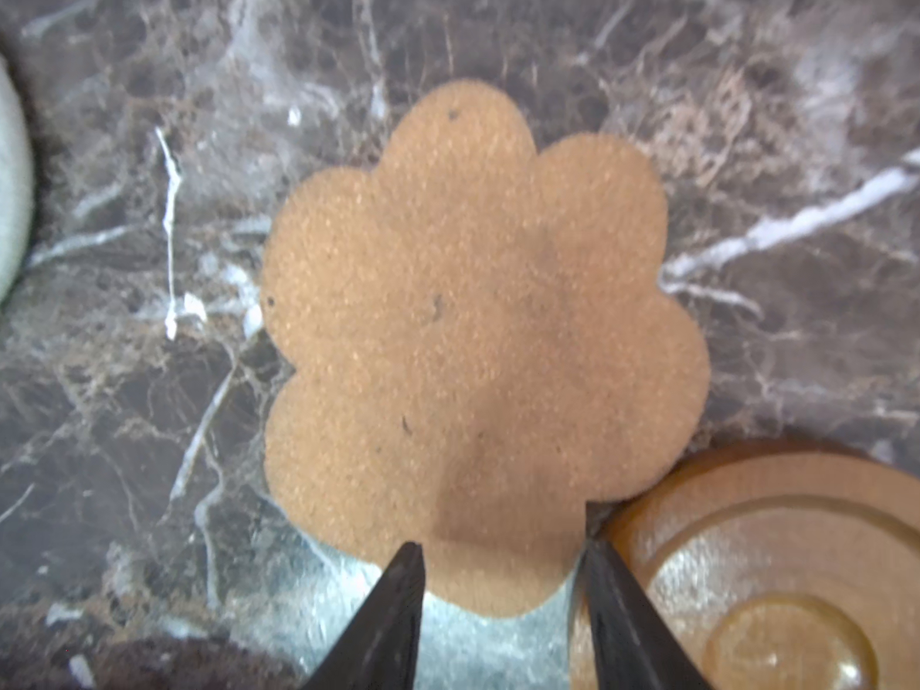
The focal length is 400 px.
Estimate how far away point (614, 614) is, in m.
0.071
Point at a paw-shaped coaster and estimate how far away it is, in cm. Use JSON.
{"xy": [496, 390], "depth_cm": 10.0}
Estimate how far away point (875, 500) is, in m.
0.091
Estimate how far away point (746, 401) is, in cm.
10.2
